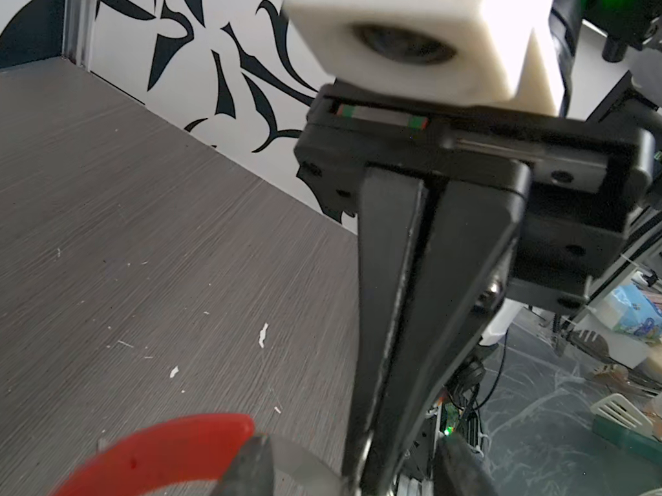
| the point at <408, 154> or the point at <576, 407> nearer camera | The point at <408, 154> |
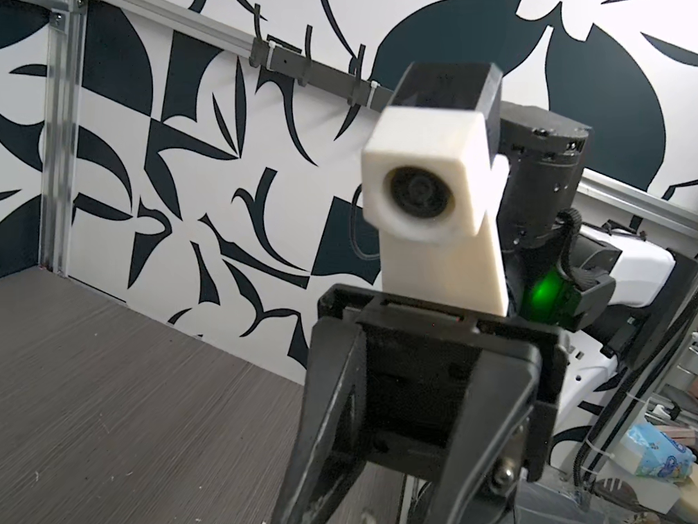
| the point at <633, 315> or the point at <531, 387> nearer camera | The point at <531, 387> |
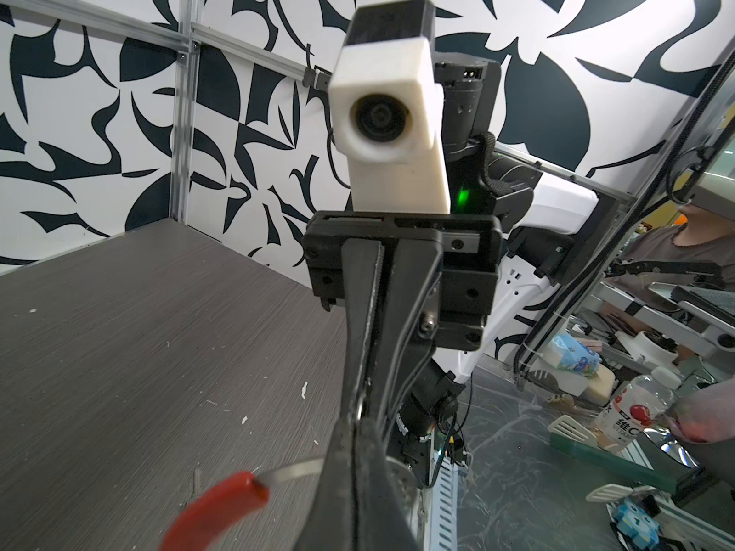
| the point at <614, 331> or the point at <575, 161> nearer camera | The point at <575, 161> |
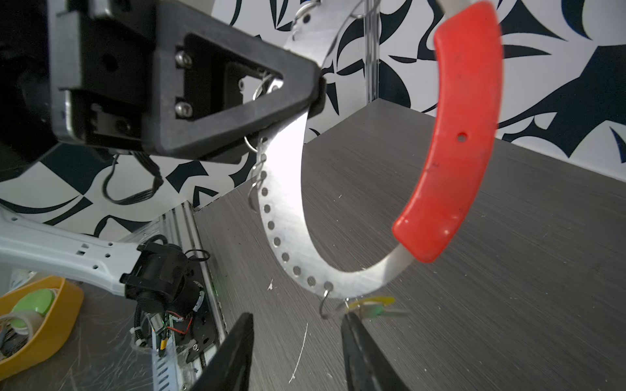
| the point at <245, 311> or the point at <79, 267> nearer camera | The point at <79, 267> |
